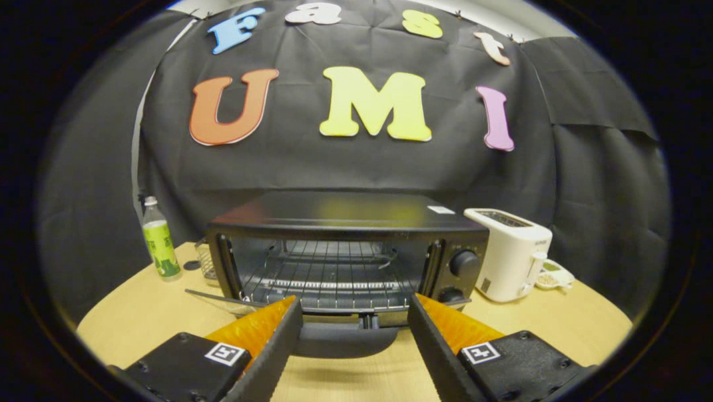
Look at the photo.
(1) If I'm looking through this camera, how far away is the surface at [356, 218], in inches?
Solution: Its depth is about 9.2 inches.
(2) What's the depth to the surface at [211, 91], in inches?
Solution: The surface at [211, 91] sits about 20.5 inches away.
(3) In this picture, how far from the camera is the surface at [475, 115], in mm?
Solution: 625 millimeters or so.
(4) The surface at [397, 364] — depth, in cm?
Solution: 19.5 centimeters, roughly.
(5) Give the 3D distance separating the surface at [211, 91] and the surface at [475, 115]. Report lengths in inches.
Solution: Roughly 35.5 inches in a straight line.
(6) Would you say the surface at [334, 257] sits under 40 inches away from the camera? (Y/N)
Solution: Y.
